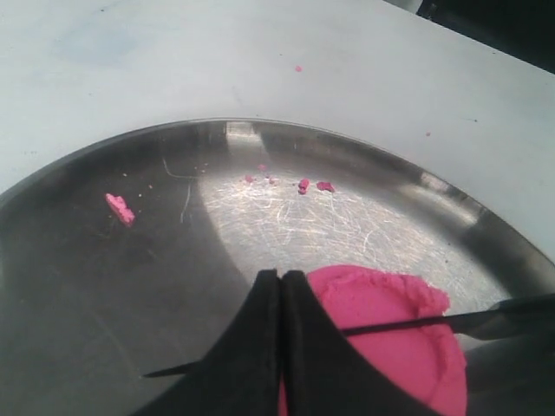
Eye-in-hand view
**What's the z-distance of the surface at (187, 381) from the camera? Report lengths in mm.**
68

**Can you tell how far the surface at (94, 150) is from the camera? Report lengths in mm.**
176

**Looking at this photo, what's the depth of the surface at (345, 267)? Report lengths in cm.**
15.4

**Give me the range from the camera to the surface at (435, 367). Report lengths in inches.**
5.2

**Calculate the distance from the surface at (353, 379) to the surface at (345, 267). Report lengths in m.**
0.086

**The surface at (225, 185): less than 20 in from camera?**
yes

